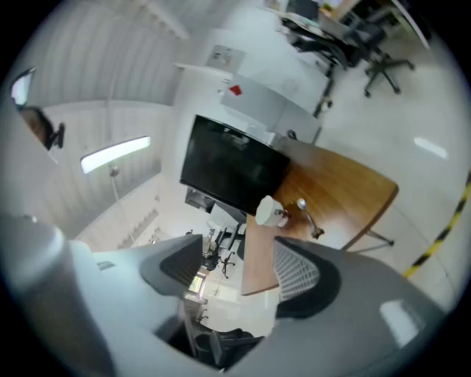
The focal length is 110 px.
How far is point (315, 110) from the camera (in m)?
1.455
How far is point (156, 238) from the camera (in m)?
3.877
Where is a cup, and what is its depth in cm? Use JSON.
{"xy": [271, 212], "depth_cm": 31.9}
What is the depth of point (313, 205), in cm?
28.5
